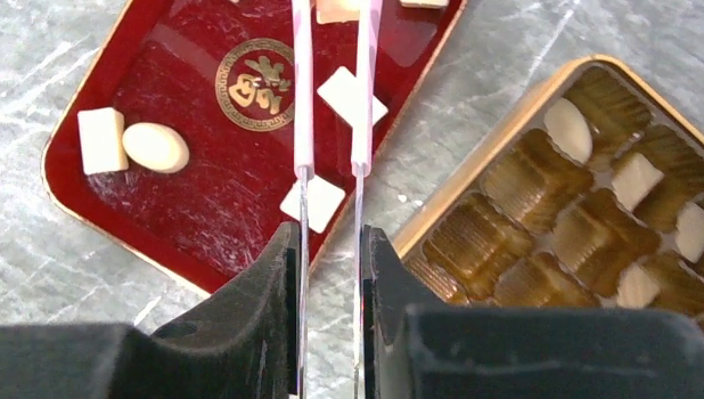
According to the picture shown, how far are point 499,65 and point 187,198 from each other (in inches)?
8.00

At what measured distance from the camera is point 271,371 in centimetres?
7.2

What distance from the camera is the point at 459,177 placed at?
26.6 cm

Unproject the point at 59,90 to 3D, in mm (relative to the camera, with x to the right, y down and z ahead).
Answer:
(-179, -67, 300)

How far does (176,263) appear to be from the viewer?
0.290 m

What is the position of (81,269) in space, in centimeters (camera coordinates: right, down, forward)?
(-16.6, 4.3, 30.5)

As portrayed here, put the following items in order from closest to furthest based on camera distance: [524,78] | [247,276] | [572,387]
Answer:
[572,387]
[247,276]
[524,78]

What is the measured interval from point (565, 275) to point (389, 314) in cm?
20.5

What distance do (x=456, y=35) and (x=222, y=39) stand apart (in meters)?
0.140

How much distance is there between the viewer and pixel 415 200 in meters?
0.295

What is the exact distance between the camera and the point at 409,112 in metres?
0.293

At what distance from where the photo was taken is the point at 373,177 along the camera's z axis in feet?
0.971

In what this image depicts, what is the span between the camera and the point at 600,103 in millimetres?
257

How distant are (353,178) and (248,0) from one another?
12.4 centimetres

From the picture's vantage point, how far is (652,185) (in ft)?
0.872

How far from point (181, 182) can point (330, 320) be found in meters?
0.122

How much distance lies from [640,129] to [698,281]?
81 mm

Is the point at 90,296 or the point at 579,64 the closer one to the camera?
the point at 579,64

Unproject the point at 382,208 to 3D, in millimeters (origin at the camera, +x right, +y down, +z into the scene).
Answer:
(18, 5, 297)

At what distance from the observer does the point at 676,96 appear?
0.940ft

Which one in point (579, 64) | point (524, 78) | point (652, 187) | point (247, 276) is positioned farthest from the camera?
point (524, 78)
